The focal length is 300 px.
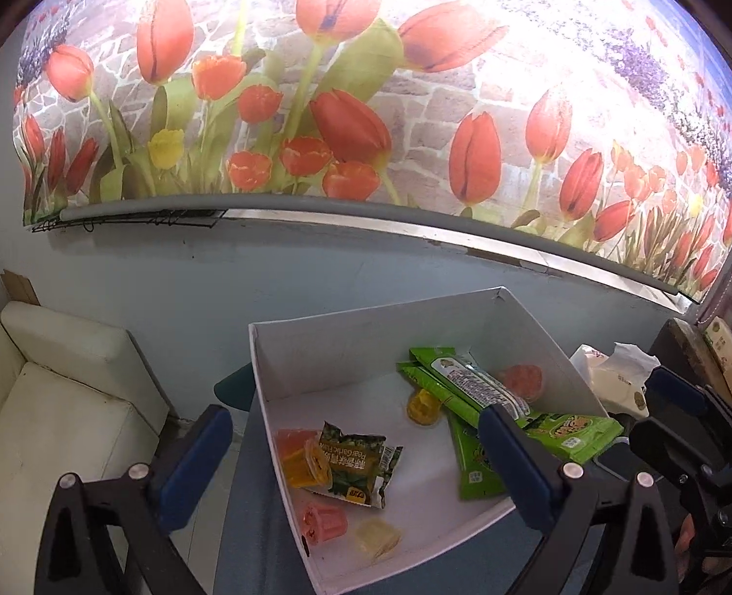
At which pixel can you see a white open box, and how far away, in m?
(362, 334), 0.285 m

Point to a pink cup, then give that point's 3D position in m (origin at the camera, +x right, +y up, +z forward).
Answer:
[523, 380], at (0.169, -0.085, 0.279)

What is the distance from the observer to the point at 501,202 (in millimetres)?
297

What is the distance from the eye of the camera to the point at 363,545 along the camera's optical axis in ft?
0.649

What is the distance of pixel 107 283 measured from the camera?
1.356 feet

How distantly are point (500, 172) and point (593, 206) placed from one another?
146 millimetres

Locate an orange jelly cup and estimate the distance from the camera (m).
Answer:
(304, 461), 0.226 m

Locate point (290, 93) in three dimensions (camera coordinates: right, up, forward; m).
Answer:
(-0.069, 0.196, 0.232)

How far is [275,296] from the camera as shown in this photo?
0.432 meters

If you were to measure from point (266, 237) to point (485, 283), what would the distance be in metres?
0.311

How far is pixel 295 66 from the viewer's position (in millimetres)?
216

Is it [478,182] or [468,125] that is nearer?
[468,125]

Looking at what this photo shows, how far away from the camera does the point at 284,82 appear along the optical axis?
0.225 m

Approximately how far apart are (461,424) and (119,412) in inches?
27.36

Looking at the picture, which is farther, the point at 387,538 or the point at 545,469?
the point at 387,538

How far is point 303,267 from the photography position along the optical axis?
15.94 inches

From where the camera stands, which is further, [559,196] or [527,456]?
[559,196]

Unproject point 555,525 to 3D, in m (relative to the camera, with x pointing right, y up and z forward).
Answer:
(0.044, -0.051, 0.043)

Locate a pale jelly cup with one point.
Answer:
(376,539)

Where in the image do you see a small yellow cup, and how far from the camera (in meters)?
(423, 407), 0.304 meters

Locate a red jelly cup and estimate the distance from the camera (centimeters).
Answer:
(324, 522), 19.3 centimeters

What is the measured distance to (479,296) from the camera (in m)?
0.323

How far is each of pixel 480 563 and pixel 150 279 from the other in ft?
1.973
